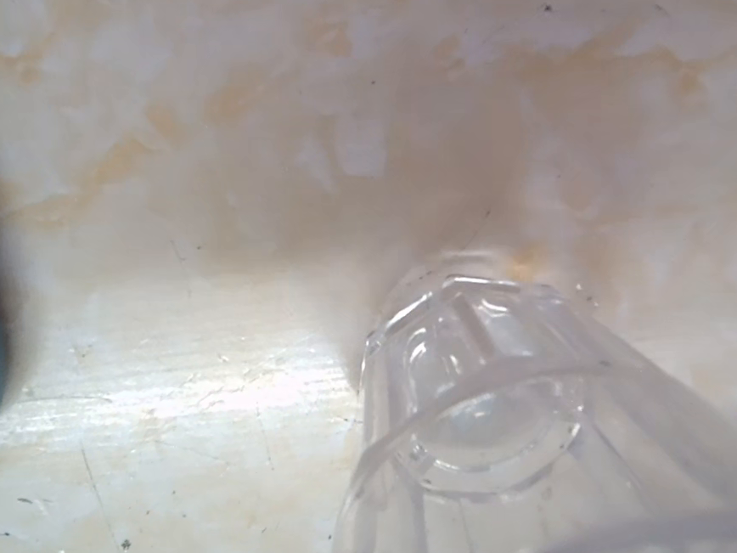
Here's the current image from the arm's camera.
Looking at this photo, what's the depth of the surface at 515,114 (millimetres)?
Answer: Around 151 mm.
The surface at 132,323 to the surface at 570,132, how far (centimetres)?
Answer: Just about 12.7 cm.
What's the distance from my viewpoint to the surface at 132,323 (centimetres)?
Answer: The depth is 15.4 cm.
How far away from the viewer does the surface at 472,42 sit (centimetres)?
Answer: Close to 14.5 cm.
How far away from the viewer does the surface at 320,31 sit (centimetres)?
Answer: Its depth is about 14.0 cm.
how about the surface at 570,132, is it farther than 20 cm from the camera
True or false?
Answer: false
